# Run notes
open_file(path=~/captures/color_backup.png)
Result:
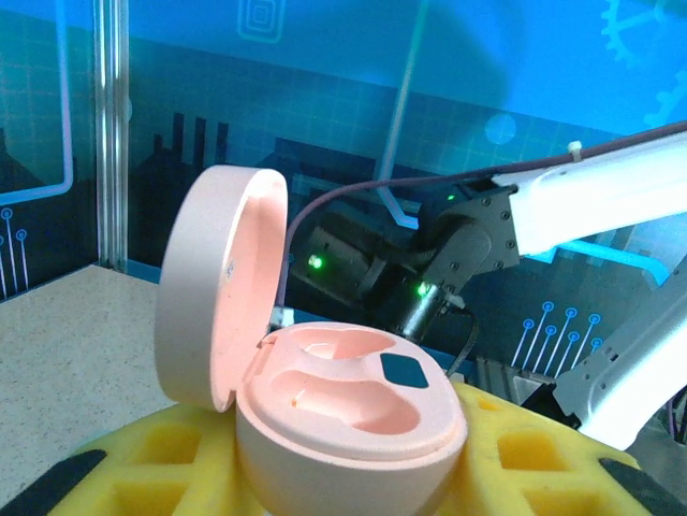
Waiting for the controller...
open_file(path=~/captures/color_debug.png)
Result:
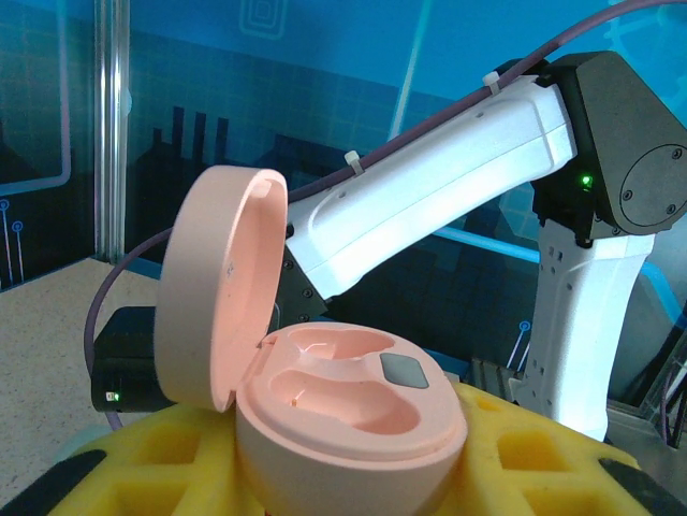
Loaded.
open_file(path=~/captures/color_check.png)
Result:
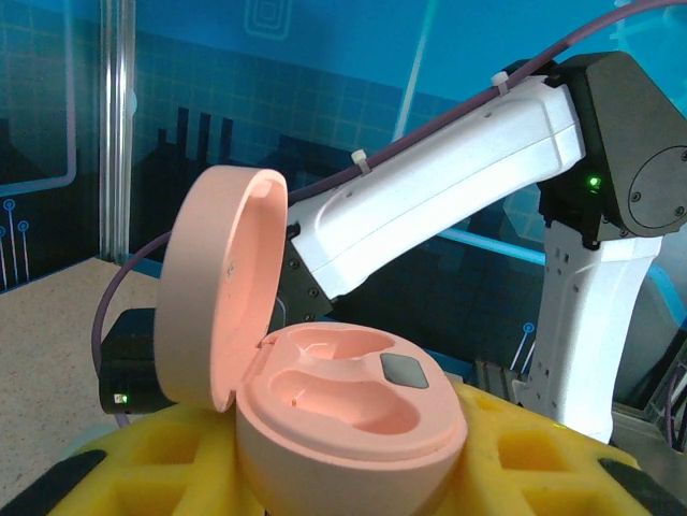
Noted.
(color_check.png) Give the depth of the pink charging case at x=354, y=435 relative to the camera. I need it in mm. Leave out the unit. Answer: 57
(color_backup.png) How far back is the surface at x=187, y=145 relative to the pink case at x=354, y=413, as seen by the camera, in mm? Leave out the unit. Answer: 672
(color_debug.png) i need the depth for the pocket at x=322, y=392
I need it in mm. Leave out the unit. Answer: 74
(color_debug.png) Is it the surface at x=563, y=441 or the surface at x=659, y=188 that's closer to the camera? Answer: surface at x=563, y=441
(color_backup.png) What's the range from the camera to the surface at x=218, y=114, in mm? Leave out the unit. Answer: 710
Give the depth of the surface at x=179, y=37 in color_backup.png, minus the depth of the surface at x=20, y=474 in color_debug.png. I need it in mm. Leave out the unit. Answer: 302
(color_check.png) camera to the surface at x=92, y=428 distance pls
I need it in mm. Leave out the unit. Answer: 439
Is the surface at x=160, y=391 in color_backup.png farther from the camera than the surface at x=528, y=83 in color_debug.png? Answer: yes
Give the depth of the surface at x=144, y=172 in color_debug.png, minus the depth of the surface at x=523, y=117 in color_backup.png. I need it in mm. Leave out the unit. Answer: 176
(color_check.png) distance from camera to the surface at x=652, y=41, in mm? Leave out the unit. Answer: 538
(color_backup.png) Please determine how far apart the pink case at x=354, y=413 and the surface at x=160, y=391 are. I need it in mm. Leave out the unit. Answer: 522
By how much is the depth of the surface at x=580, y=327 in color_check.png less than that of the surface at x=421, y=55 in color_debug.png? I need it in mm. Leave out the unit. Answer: 302
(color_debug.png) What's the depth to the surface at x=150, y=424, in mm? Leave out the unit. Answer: 68
